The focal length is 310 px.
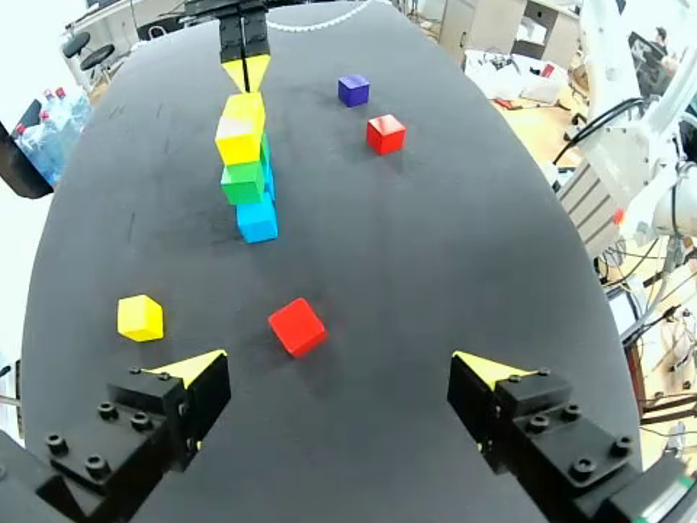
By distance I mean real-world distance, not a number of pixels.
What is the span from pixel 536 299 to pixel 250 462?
283 millimetres

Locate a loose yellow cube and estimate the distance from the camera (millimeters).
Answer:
[143, 317], 201 millimeters

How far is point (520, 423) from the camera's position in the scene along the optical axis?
6.2cm

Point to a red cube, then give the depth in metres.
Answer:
(298, 323), 0.208 metres

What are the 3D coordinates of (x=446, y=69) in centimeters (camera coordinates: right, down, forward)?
(17.0, -32.4, 42.5)

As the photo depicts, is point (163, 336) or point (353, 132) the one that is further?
point (353, 132)

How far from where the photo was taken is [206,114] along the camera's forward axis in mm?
351

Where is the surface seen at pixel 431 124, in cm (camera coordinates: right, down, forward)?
(10.8, -17.3, 35.1)

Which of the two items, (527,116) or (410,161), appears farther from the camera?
(527,116)

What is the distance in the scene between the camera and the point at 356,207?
11.34 inches

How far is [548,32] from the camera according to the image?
1.399m

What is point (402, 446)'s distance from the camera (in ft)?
0.644

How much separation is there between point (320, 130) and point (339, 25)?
371mm

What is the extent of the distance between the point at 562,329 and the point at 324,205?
264 mm

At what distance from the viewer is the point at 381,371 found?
22.3 centimetres

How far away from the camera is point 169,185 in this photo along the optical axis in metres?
0.295

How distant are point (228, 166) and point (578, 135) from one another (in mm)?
621

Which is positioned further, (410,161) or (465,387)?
(410,161)

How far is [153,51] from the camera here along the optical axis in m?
0.479
